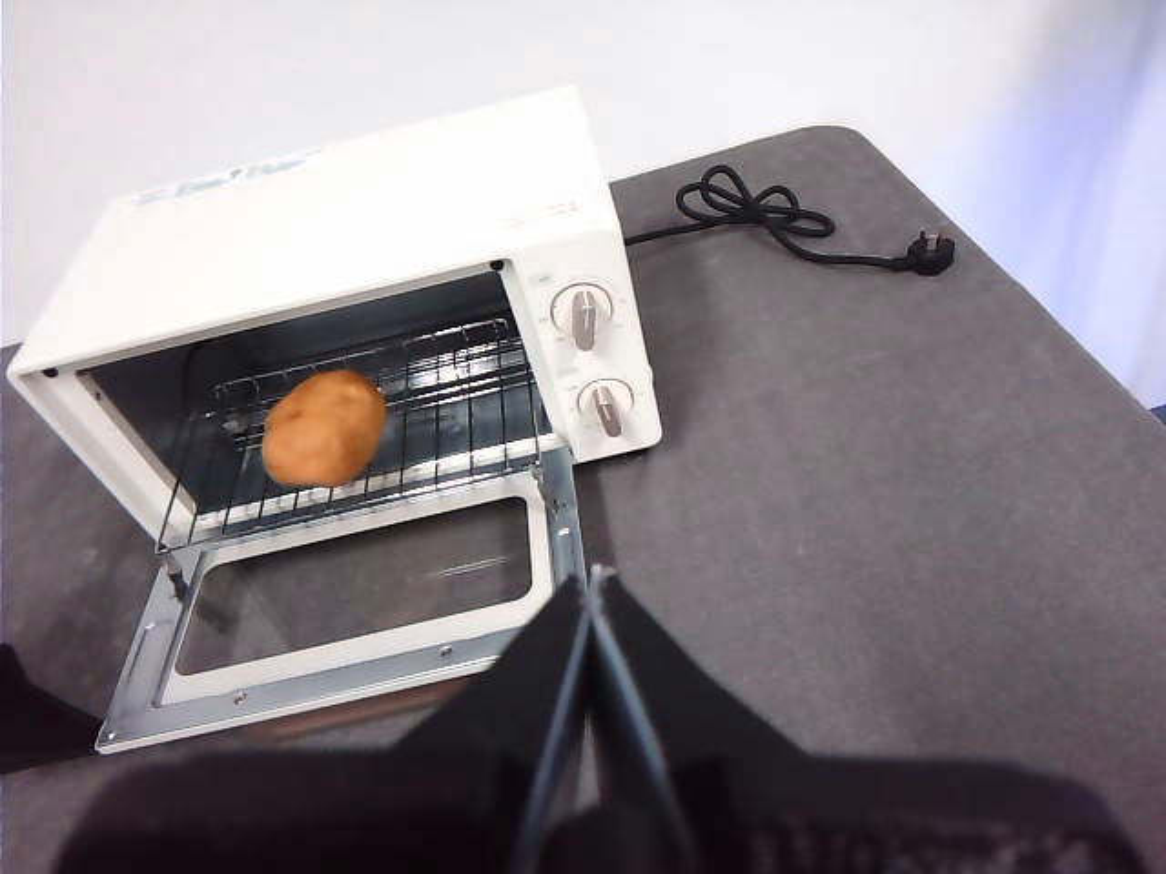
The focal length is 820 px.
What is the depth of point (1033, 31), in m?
0.902
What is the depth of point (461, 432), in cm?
62.3
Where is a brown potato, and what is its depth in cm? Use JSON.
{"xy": [321, 432], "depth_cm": 49.4}
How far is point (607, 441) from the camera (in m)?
0.568
